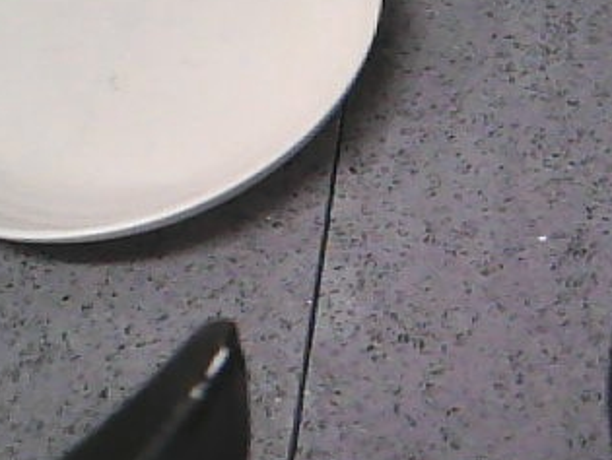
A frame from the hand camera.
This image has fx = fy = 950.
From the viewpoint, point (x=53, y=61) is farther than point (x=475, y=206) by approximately 7.1 cm.
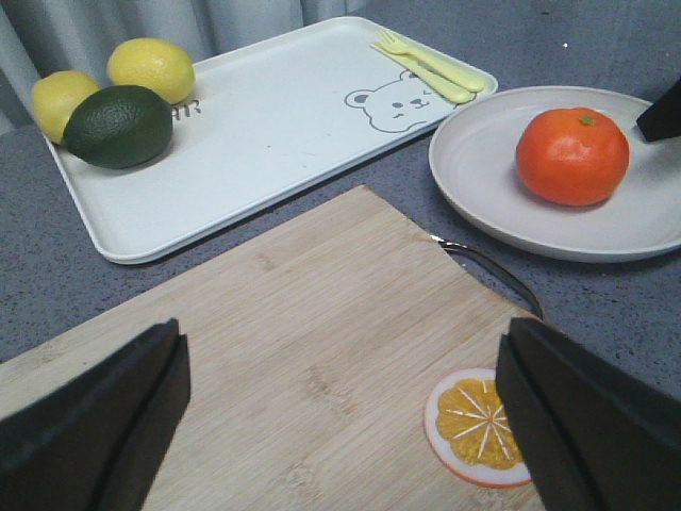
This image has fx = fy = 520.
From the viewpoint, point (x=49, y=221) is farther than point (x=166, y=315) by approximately 9.7 cm.
